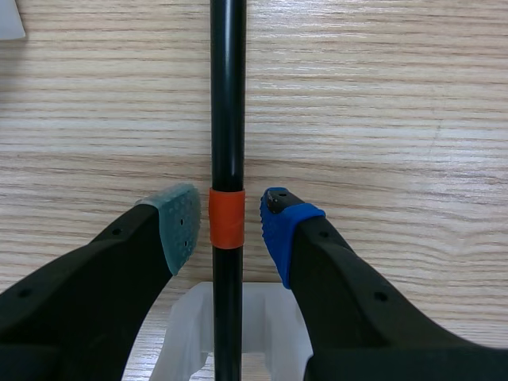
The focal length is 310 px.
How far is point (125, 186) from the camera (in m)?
0.138
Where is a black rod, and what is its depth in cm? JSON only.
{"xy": [228, 110], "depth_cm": 9.4}
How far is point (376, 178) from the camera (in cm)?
13.5
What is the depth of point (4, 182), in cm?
13.9
